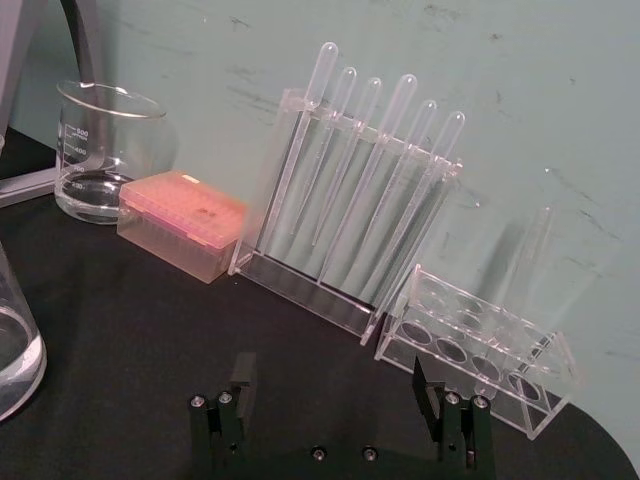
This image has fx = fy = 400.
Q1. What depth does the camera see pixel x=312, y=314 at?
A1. roughly 39.2 centimetres

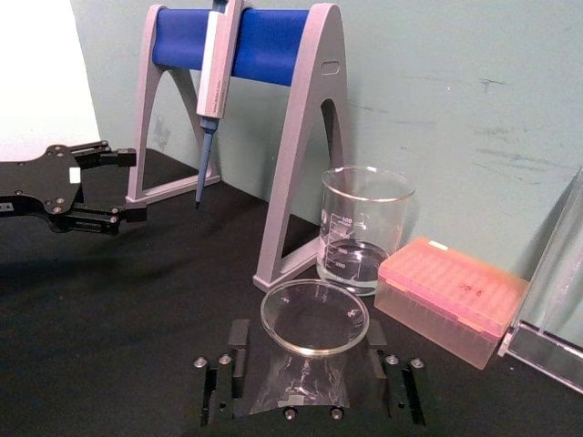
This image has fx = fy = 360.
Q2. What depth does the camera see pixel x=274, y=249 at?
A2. roughly 36.8 centimetres

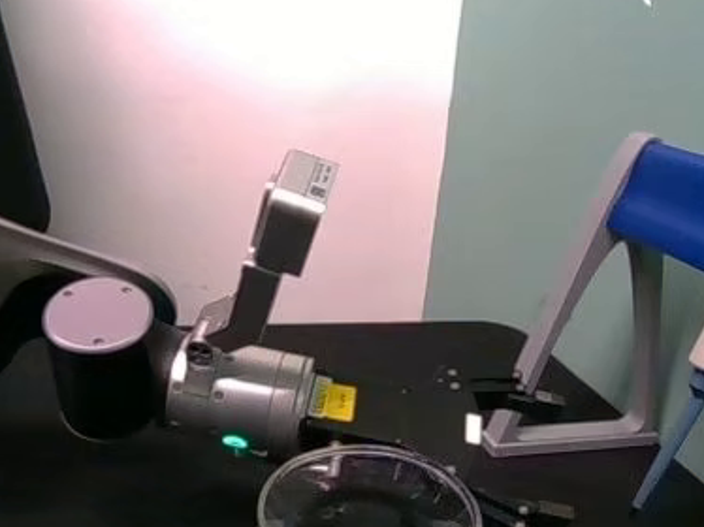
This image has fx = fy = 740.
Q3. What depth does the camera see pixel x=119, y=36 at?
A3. roughly 98.0 centimetres

